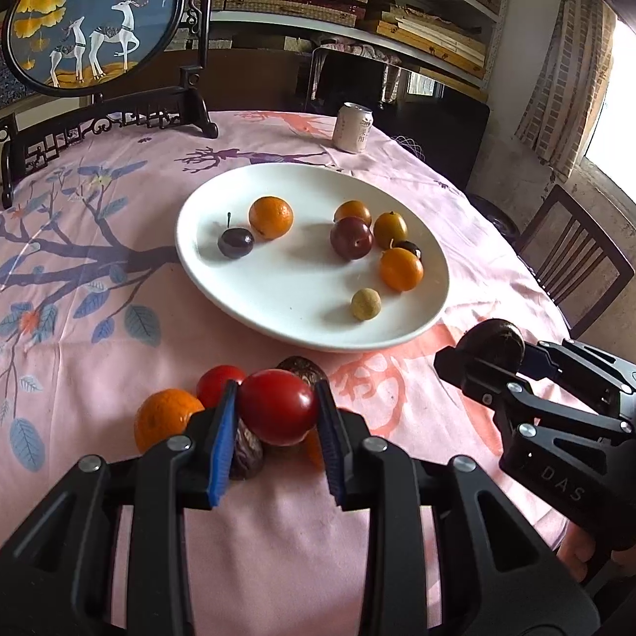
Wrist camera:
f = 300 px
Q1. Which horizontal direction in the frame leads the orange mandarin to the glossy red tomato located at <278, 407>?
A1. right

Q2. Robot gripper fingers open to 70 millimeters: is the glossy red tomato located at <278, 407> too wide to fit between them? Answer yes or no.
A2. no

